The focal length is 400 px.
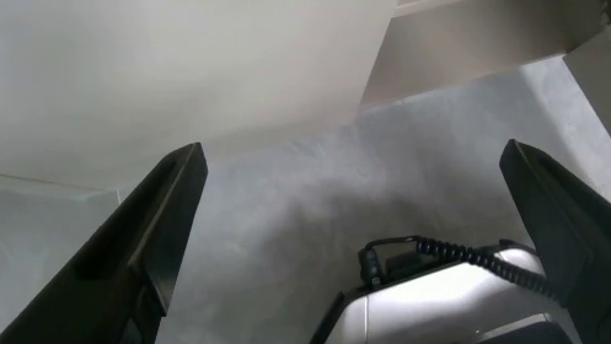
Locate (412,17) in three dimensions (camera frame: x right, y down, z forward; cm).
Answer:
(17.0, -24.5, 62.6)

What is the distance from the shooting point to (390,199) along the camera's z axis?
0.733 meters

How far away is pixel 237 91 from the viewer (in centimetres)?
37.6

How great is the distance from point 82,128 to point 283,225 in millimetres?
429

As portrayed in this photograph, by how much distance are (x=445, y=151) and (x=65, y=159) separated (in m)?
0.604

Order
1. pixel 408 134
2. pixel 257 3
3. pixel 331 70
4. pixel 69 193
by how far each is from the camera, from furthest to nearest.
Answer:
pixel 408 134, pixel 69 193, pixel 331 70, pixel 257 3

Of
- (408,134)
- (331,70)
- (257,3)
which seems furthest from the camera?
(408,134)

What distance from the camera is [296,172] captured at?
2.424 ft

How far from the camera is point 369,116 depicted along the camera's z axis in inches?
29.56

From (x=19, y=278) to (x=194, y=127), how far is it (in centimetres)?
25.8

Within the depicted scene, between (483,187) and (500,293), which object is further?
(483,187)

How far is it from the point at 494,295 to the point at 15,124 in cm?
52.2

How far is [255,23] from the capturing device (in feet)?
0.893

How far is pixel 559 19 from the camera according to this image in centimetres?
62.3

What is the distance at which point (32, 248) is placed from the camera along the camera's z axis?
48.8 centimetres

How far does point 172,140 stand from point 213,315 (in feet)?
1.285

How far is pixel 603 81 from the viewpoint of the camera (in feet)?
1.930

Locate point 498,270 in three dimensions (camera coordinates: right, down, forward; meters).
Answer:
(0.240, 0.123, 0.481)

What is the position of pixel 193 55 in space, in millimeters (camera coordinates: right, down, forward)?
(-79, -83, 290)

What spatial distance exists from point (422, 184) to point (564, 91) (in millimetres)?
342

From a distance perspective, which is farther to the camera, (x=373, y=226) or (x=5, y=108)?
(x=373, y=226)

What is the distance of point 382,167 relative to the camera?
0.740m

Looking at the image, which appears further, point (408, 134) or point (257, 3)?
point (408, 134)
